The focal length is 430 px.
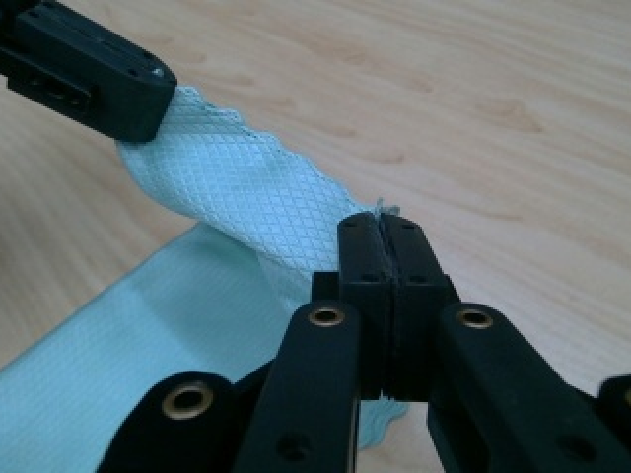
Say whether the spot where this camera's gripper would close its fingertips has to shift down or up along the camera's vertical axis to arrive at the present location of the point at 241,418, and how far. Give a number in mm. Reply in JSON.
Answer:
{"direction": "down", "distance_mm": 18}

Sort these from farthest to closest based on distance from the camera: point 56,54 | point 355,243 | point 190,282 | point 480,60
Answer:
point 480,60
point 190,282
point 56,54
point 355,243

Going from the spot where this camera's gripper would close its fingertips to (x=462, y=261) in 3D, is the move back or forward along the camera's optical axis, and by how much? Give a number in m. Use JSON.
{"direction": "forward", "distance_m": 0.070}

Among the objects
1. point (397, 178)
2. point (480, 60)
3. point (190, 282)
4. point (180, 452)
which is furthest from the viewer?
point (480, 60)

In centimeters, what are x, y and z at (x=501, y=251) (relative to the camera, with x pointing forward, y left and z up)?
(18.2, -8.1, -0.6)

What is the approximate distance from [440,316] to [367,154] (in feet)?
0.544

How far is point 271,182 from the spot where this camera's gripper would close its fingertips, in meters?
0.040

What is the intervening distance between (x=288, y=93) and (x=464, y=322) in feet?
0.743

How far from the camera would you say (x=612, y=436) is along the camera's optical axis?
1.81 inches

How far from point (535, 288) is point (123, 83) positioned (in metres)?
0.165

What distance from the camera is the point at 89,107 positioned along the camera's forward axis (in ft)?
0.424

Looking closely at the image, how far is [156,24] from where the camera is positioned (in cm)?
34.0

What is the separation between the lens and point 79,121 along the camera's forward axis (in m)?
0.134

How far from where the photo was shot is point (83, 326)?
18.6 cm

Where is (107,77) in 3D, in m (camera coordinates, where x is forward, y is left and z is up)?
(0.125, 0.059, 0.045)

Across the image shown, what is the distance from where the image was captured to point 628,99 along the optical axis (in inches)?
9.01

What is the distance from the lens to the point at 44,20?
120mm

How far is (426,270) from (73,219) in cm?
20.3

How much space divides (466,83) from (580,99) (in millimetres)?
64

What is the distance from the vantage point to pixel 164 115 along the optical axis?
0.132 meters

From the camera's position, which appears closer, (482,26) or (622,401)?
(622,401)

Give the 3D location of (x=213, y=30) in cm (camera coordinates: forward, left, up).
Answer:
(32.4, 7.5, 15.4)

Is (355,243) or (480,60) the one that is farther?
(480,60)

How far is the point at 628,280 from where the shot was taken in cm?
16.6

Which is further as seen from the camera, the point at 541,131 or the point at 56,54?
the point at 541,131

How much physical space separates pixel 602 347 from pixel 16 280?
25.1 centimetres

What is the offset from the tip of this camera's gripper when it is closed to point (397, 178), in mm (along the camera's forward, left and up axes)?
(103, -26, 36)
